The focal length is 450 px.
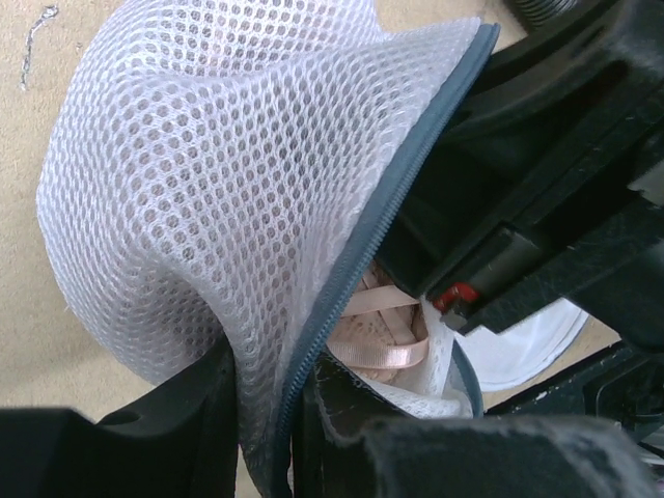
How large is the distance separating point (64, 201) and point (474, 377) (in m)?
0.15

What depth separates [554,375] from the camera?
32.8 cm

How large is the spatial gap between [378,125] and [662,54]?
53mm

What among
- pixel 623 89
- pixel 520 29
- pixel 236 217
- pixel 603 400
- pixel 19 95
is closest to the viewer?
pixel 623 89

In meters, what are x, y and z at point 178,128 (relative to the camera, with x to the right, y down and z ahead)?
(-0.038, -0.030, 0.108)

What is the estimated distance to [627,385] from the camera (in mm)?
356

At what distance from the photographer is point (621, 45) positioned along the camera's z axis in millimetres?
84

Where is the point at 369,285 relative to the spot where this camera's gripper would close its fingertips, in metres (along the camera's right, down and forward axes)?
(0.033, -0.013, 0.014)

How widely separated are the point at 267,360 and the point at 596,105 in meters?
0.09

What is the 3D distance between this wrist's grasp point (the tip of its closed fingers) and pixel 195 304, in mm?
38

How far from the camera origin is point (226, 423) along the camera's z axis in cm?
9.2

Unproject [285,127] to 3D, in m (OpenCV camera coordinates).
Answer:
(-0.012, -0.031, 0.115)

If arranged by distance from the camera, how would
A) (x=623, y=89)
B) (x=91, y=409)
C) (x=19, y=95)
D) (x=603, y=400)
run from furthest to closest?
(x=603, y=400)
(x=91, y=409)
(x=19, y=95)
(x=623, y=89)

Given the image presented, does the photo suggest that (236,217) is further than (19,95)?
No

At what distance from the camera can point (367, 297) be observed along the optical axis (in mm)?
158

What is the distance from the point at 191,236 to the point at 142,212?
1.3cm

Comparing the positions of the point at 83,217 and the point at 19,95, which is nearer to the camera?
the point at 83,217

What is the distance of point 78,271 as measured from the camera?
4.67 inches

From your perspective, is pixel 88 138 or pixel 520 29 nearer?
pixel 88 138

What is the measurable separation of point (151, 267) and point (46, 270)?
0.264 feet

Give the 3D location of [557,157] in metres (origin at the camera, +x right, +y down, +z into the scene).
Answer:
(0.048, -0.020, 0.099)

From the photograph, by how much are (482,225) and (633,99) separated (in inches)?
1.66

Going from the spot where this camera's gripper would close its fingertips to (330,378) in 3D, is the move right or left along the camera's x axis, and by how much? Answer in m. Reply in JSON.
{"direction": "right", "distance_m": 0.019}

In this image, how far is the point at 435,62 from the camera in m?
0.11

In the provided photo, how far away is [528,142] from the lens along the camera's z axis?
10.7 centimetres

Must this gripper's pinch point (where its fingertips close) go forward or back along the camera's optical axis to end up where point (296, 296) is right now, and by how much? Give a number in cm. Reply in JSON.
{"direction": "back", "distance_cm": 3.9}

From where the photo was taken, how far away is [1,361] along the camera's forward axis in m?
0.15
